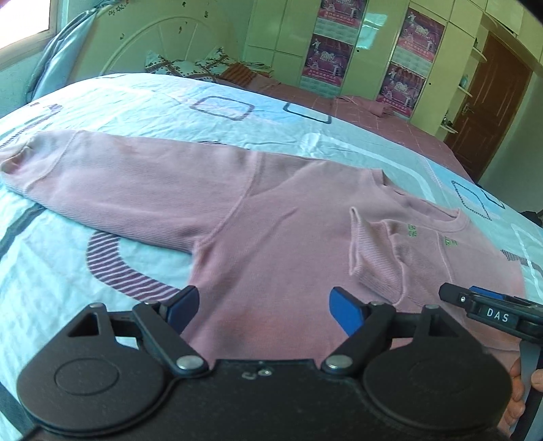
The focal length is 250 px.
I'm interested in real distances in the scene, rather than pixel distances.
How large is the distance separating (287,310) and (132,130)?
1.085 feet

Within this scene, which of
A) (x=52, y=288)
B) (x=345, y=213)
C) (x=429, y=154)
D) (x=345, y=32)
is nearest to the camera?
(x=52, y=288)

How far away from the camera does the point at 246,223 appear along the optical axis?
0.757 ft

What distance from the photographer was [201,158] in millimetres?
297

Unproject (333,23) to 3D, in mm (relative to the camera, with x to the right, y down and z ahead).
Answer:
(597, -1834, 1612)

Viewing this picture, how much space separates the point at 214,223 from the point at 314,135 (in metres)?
0.29

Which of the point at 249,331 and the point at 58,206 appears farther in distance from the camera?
the point at 58,206

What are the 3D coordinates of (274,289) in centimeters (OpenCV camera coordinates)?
(0.6, 4.5, 19.1)

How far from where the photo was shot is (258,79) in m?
1.61

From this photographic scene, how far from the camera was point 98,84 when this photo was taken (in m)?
0.43

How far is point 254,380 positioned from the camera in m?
0.05

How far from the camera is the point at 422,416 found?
35 mm

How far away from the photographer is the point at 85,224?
0.622 feet

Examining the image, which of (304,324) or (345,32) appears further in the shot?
(345,32)

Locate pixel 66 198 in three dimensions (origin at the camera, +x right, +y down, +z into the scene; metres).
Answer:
(-0.206, -0.034, 0.200)

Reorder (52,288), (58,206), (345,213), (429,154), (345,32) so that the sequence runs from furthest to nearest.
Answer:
(345,32) > (429,154) > (345,213) > (58,206) > (52,288)

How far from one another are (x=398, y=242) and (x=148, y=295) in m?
0.24

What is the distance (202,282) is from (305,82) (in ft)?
7.94

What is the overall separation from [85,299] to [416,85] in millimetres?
2642

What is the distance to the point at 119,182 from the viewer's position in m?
0.23

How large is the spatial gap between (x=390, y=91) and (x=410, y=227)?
229.2 cm

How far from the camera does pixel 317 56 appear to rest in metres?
1.88

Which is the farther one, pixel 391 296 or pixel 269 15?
pixel 269 15
